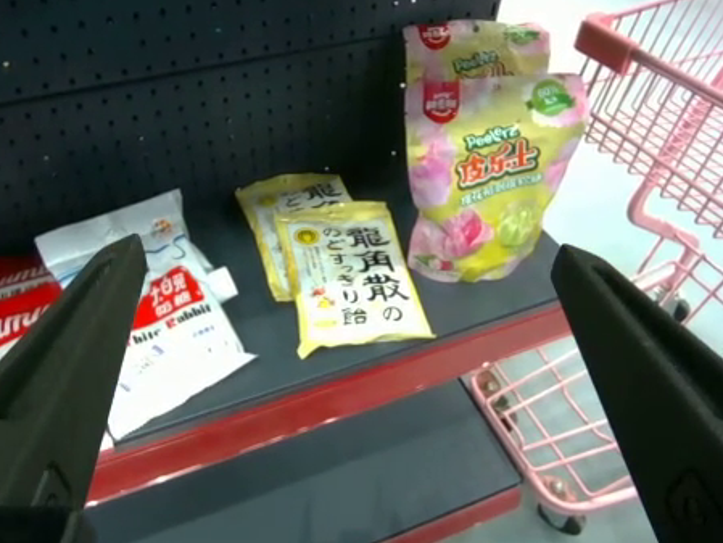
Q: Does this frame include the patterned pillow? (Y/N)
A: N
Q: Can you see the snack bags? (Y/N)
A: Y
